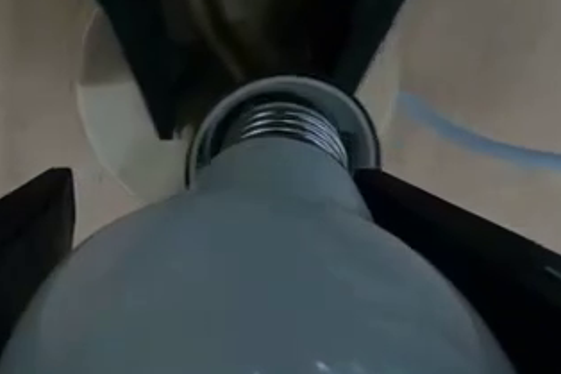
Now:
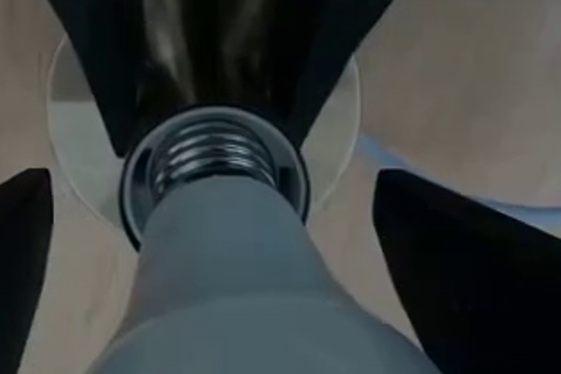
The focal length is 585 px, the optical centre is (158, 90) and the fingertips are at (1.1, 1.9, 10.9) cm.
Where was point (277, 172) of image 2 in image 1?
[342, 140]
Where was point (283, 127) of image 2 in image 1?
[345, 90]
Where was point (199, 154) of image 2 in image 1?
[265, 129]
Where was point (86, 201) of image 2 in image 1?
[128, 188]
